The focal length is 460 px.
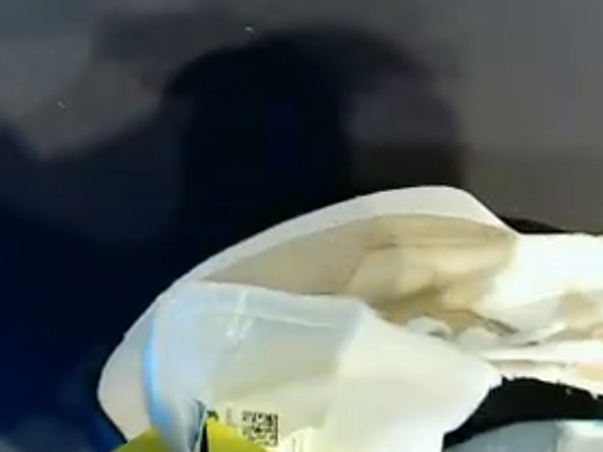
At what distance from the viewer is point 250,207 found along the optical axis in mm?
157

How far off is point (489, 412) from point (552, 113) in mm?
128

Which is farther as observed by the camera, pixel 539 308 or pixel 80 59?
pixel 539 308

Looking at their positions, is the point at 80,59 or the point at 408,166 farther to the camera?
the point at 408,166

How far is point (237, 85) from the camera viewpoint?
0.150 m

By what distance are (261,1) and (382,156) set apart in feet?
0.229

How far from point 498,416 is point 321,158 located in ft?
0.415

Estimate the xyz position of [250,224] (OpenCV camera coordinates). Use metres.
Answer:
(-0.018, 0.000, 0.158)

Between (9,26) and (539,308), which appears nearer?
(9,26)

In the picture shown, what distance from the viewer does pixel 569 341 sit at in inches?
6.40

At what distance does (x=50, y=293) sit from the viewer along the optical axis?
14.6 centimetres

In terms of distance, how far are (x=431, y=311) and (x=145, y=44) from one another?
0.134m

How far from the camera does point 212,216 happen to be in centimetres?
15.5

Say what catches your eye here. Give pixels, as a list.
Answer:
- tongue (315, 369)

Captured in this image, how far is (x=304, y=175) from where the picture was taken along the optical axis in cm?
15.9

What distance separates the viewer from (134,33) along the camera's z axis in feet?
0.458

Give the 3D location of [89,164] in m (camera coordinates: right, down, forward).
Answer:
(-0.072, -0.022, 0.143)

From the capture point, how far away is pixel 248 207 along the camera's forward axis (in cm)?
15.7
